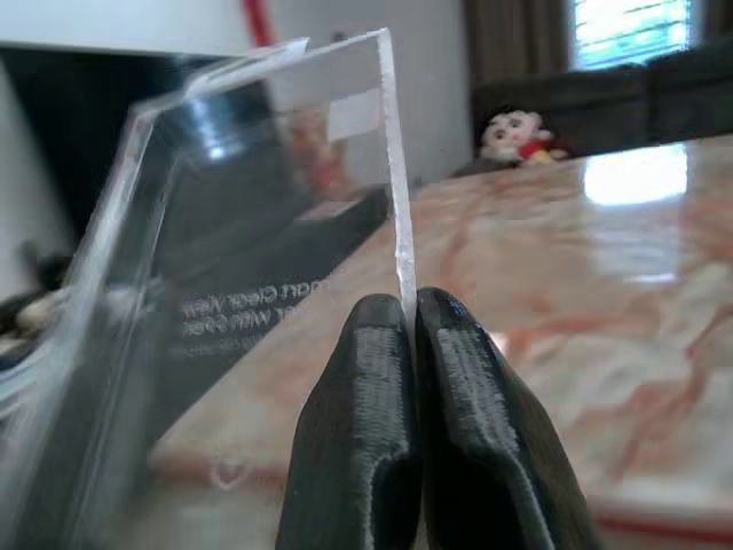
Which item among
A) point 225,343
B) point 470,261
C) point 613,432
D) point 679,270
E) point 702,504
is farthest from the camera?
point 470,261

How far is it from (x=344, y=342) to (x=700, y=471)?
0.677ft

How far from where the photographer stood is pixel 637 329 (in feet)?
1.039

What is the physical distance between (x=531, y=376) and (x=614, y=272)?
183mm

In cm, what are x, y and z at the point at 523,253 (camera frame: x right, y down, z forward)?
(16.8, -1.7, 51.4)

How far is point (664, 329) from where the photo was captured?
0.310 metres

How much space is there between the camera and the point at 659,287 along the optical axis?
0.370m

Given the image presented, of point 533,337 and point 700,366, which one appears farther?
point 533,337

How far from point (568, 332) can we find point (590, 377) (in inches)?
2.32

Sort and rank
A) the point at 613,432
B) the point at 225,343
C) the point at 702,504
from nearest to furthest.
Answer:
the point at 225,343, the point at 702,504, the point at 613,432

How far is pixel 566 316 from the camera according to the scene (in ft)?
1.166

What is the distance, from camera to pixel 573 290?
39.9 centimetres

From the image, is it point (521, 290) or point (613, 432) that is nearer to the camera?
point (613, 432)

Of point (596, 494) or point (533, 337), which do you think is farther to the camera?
point (533, 337)

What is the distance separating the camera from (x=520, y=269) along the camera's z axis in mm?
470

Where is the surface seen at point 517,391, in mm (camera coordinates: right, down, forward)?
(20, 16, 63)

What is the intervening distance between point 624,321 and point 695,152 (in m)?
0.741

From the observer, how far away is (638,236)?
48.8 centimetres

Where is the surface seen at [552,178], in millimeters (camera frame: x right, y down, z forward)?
(370, -186, 949)

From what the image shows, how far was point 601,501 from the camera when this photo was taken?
7.70 inches

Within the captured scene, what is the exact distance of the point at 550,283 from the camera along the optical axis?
0.422 m

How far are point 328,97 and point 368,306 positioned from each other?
104mm

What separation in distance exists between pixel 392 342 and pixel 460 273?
0.441 m
